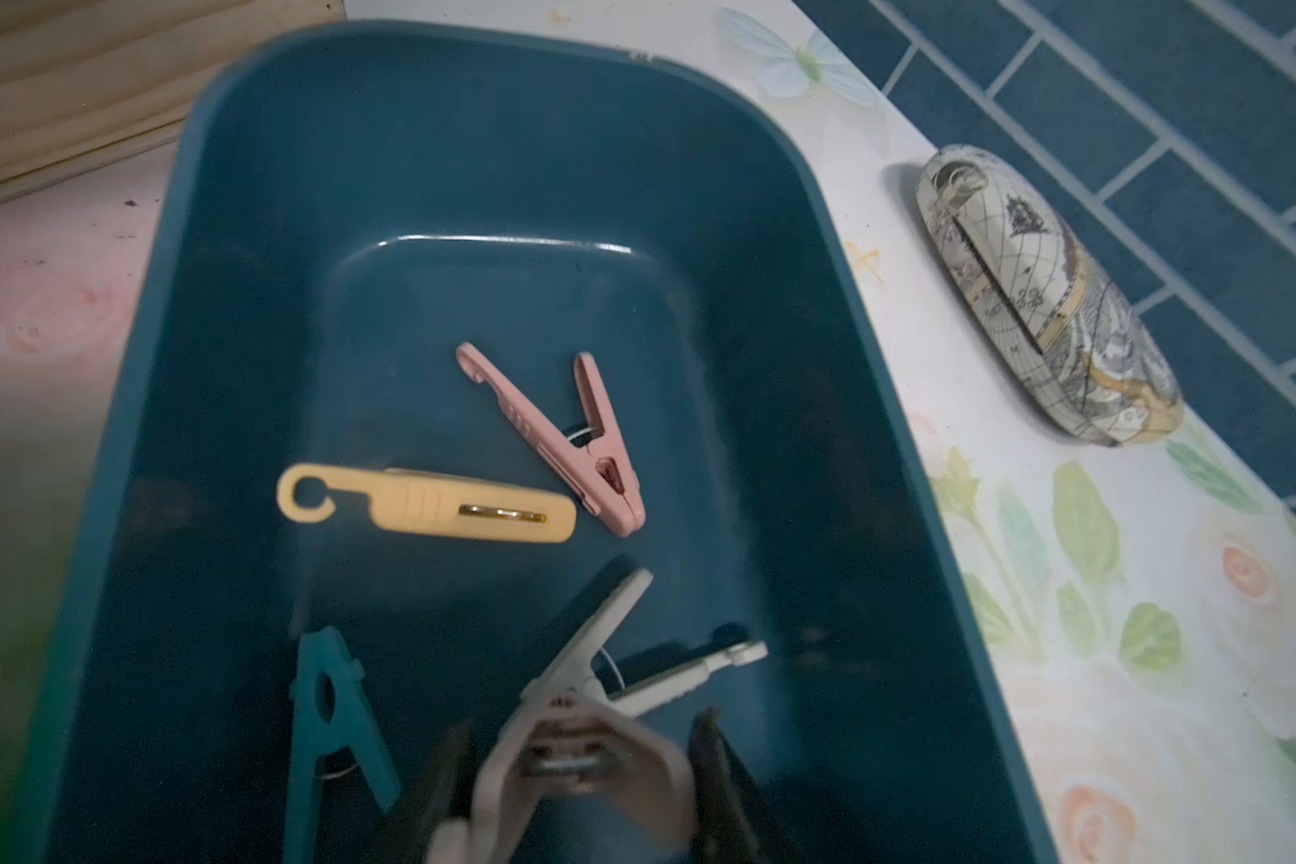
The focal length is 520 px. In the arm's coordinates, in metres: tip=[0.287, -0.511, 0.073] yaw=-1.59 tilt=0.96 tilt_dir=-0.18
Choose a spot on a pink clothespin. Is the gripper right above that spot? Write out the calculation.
Pink clothespin: pixel (597, 470)
Spot straight below the gripper: (538, 726)
Gap right in the picture ≈ 0.015 m
Gap up in the picture ≈ 0.065 m
Picture right, in the arm's axes = (cos(yaw), sin(yaw)) = (cos(-1.59), sin(-1.59)) = (-0.019, -1.000)
Picture up, in the arm's axes = (-sin(yaw), cos(yaw)) = (1.000, -0.019)
Move = gap right * picture right + gap up * picture up = 0.015 * (-0.019, -1.000) + 0.065 * (1.000, -0.019) = (0.065, -0.016) m
New position = tip + move = (0.287, -0.511) + (0.065, -0.016) = (0.352, -0.527) m
Distance to move = sqrt(0.065^2 + (-0.016)^2) = 0.067 m
Lined up (within 0.02 m)? 0.067 >= 0.02, so no
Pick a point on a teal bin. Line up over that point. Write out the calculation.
Teal bin: pixel (427, 188)
Spot straight below the gripper: (538, 726)
Gap right in the picture ≈ -0.047 m
Gap up in the picture ≈ 0.149 m
Picture right, in the arm's axes = (cos(yaw), sin(yaw)) = (cos(-1.59), sin(-1.59)) = (-0.019, -1.000)
Picture up, in the arm's axes = (-sin(yaw), cos(yaw)) = (1.000, -0.019)
Move = gap right * picture right + gap up * picture up = -0.047 * (-0.019, -1.000) + 0.149 * (1.000, -0.019) = (0.150, 0.044) m
New position = tip + move = (0.287, -0.511) + (0.150, 0.044) = (0.437, -0.467) m
Distance to move = sqrt(0.150^2 + 0.044^2) = 0.156 m
Lined up already (within 0.02 m)? 0.156 >= 0.02, so no
